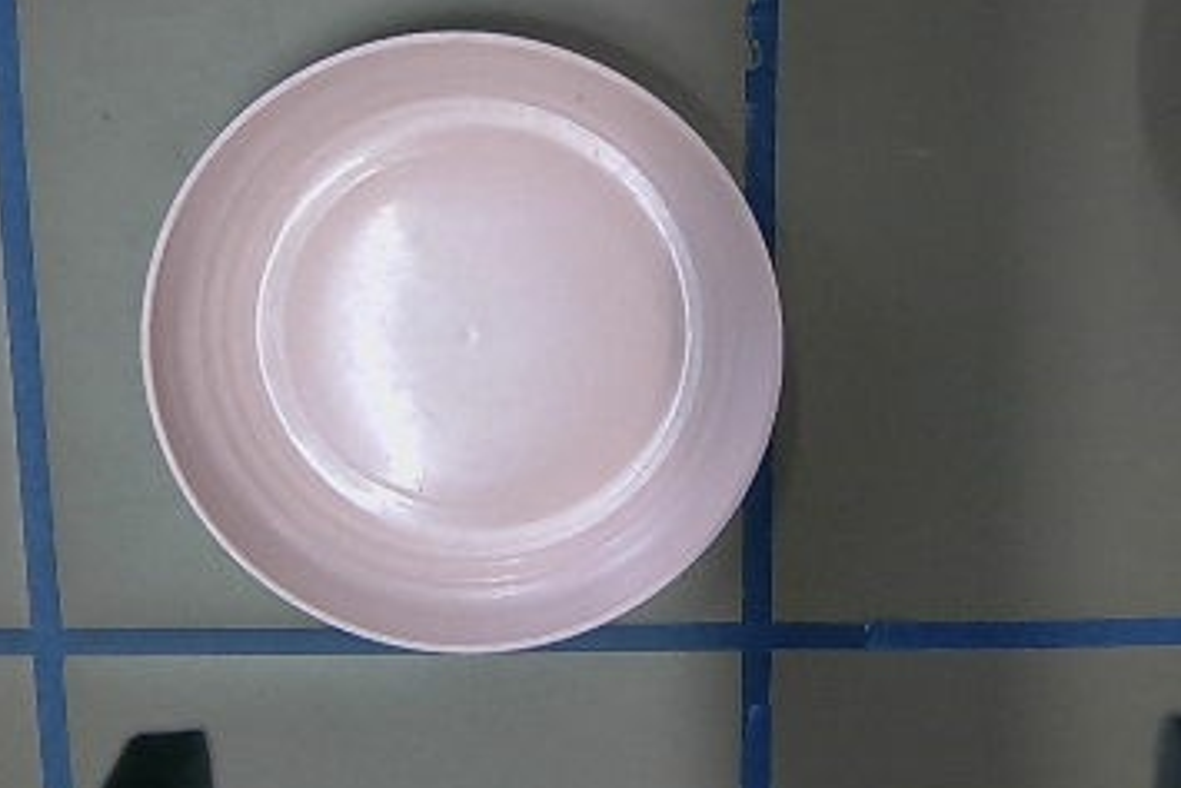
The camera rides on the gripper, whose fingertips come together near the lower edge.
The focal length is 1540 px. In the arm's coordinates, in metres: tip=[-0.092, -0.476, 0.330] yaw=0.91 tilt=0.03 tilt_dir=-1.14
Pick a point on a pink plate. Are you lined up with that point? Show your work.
Pink plate: at (460, 330)
Where the gripper would land: (614, 236)
Error right in the picture ≈ -0.052 m
Error up in the picture ≈ -0.031 m
Picture right, in the arm's axes = (cos(yaw), sin(yaw)) = (cos(0.91), sin(0.91)) = (0.614, 0.790)
Picture up, in the arm's axes = (-sin(yaw), cos(yaw)) = (-0.790, 0.614)
Move = error right * picture right + error up * picture up = -0.052 * (0.614, 0.790) + (-0.031) * (-0.790, 0.614) = (-0.007, -0.060) m
Target = tip + move = (-0.092, -0.476) + (-0.007, -0.060) = (-0.099, -0.536) m
Length of the move = sqrt((-0.007)^2 + (-0.060)^2) = 0.060 m
Lined up (within 0.02 m)? 0.060 >= 0.02, so no
